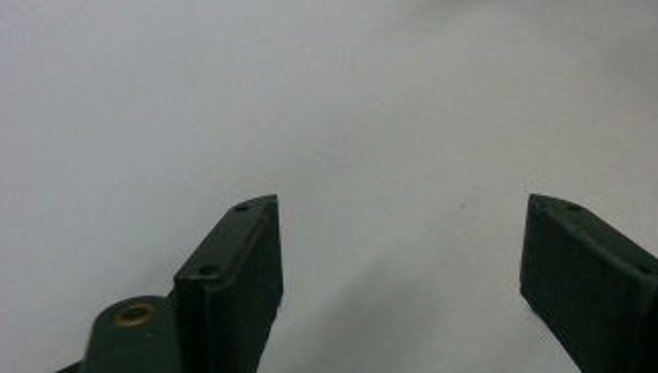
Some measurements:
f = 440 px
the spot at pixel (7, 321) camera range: 133 millimeters
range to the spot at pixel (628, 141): 158 millimeters
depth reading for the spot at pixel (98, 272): 140 millimeters
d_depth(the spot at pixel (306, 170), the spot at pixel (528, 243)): 63 millimeters
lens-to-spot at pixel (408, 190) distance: 151 millimeters
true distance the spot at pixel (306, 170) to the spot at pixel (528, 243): 84 millimeters
